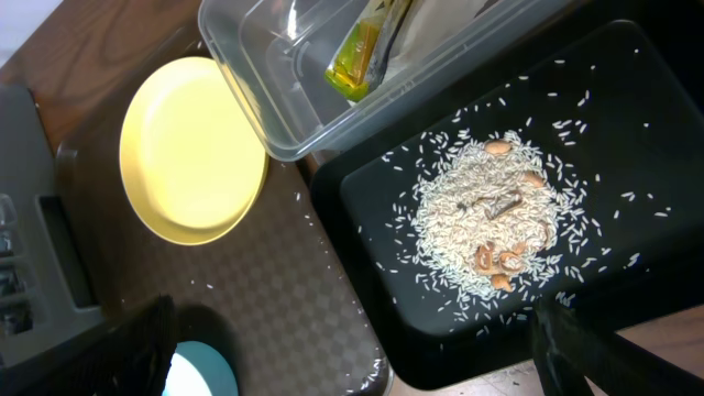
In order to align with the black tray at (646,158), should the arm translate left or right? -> Should be right.
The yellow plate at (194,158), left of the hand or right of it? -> Going by the photo, left.
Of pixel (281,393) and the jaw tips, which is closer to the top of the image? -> The jaw tips are nearer the top of the image than pixel (281,393).
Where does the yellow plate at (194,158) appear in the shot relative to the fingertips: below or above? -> The yellow plate at (194,158) appears above the fingertips in the shot.
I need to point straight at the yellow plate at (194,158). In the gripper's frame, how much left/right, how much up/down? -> You'd move 0.163 m left and 0.047 m down.
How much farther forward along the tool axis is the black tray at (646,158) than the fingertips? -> 0.155 m in the pointing direction.
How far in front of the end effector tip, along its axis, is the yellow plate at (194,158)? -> Roughly 0.281 m ahead of the tips.
